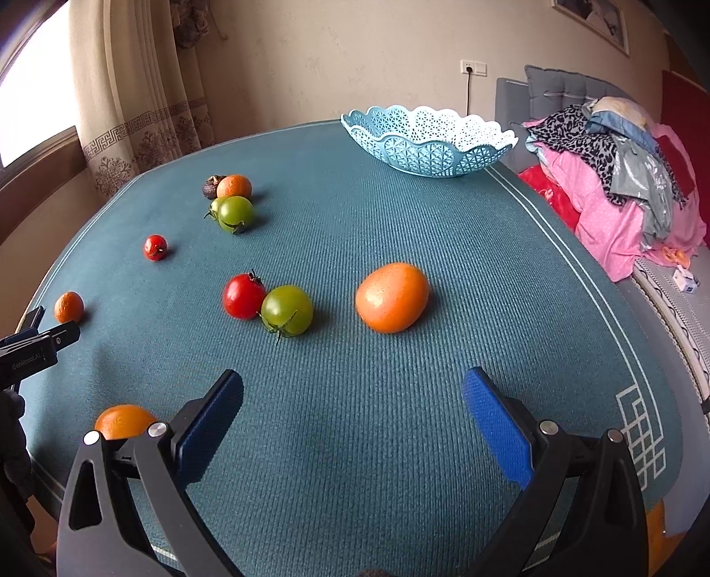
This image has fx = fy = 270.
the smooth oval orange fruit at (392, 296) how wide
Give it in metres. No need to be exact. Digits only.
0.04

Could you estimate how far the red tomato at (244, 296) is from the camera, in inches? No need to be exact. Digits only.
6

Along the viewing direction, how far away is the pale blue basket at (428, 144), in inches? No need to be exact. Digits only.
8

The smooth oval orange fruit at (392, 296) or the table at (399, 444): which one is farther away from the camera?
smooth oval orange fruit

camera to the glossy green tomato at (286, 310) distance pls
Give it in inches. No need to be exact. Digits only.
6

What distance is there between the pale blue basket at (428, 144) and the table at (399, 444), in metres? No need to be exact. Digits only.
0.22

